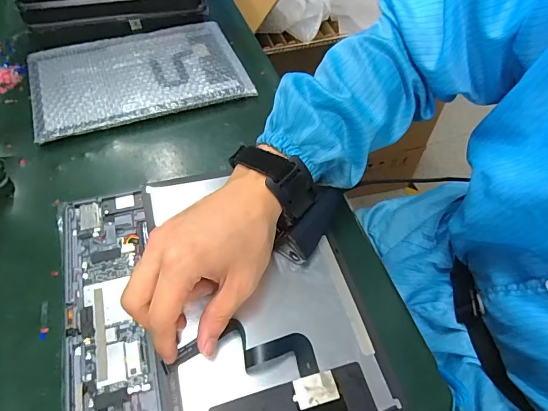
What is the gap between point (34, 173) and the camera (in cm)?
42.4

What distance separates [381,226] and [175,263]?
0.403m

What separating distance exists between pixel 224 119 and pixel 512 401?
0.442 meters

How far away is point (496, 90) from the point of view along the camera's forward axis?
34.9cm

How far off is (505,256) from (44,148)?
19.40 inches

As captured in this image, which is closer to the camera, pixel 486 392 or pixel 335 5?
pixel 486 392

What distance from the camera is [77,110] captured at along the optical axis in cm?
46.8

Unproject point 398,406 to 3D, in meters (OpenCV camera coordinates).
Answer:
(0.091, 0.147, 0.283)

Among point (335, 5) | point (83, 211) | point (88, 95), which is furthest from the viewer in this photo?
point (335, 5)

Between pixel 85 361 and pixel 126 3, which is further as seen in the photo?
pixel 126 3

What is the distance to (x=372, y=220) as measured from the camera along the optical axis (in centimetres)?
61.5

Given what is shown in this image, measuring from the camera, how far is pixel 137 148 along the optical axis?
1.496 ft

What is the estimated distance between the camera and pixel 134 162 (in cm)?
44.2

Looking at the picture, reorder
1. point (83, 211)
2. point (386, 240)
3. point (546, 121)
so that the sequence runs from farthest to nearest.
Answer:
point (386, 240) > point (83, 211) > point (546, 121)

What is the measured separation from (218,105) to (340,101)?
231mm

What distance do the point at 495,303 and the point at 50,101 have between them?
533 millimetres

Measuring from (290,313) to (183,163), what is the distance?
22.0cm

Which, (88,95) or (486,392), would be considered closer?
(486,392)

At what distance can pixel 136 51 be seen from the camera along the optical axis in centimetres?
54.0

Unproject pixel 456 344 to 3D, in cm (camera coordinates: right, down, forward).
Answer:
(19.4, 14.8, 41.1)

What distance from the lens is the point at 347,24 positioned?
0.857m

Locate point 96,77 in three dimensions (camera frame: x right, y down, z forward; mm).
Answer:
(-232, -167, 505)

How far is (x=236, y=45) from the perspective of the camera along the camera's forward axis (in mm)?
590
